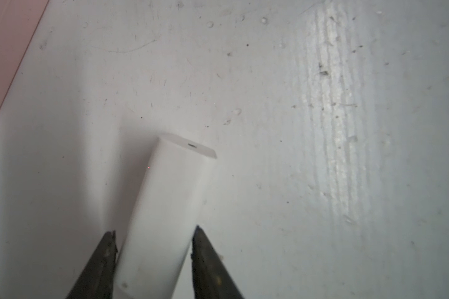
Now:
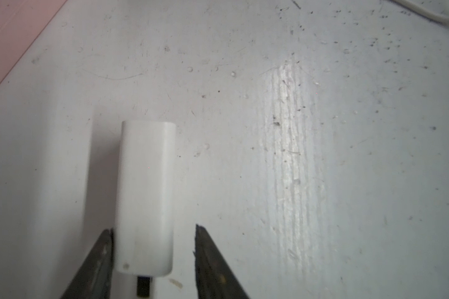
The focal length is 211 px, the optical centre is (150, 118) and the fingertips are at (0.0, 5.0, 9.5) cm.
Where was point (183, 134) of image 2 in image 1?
[209, 102]
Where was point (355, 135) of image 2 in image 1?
[436, 72]
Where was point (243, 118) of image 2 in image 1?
[280, 73]
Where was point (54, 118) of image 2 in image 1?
[71, 104]
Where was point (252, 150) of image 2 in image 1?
[293, 109]
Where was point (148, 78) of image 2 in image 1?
[162, 44]
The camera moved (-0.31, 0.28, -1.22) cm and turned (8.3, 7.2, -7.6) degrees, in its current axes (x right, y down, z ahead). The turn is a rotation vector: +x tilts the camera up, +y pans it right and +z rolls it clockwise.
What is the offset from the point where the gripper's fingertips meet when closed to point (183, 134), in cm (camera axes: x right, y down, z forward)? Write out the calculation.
Same point in image 1: (209, 102)
Lens distortion: small
Corrected for the turn = (209, 102) rotated by (-8.3, -7.2, 7.6) degrees = (181, 139)
Shift in y = 139 - 134 = 5 px, too small to triangulate
Depth by eye ~ 13.8 cm
Right of the camera = (x - centre x) * depth / focal length = (183 - 150) * 13.8 / 211 = 2.2 cm
Down from the camera = (y - centre y) * depth / focal length = (134 - 118) * 13.8 / 211 = 1.0 cm
Offset = (right, down, depth) - fingertips = (2.2, 1.0, 13.8) - (0.0, 5.0, 9.5) = (2.2, -4.0, 4.3) cm
Would closing now pinch that exact spot? no
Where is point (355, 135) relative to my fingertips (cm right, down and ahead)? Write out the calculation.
Same point in image 1: (436, 72)
Lens distortion: small
Corrected for the turn = (436, 72) rotated by (-8.3, -7.2, 7.6) degrees = (371, 138)
Shift in x = 371 - 355 = 16 px
Pixels from centre = 371 - 150 = 221 px
Depth = (focal length * move right - pixels from centre * move ahead) / shift = (211 * (-0.31) - 221 * (-1.22)) / 16 = (-65.41 - (-269.62)) / 16 = 204.21 / 16 = 12.8 cm
Right of the camera = (x - centre x) * depth / focal length = (355 - 150) * 12.8 / 211 = 12.4 cm
Down from the camera = (y - centre y) * depth / focal length = (135 - 118) * 12.8 / 211 = 1.0 cm
Offset = (right, down, depth) - fingertips = (12.4, 1.0, 12.8) - (0.0, 5.0, 9.5) = (12.4, -4.0, 3.3) cm
Would closing now pinch that exact spot? no
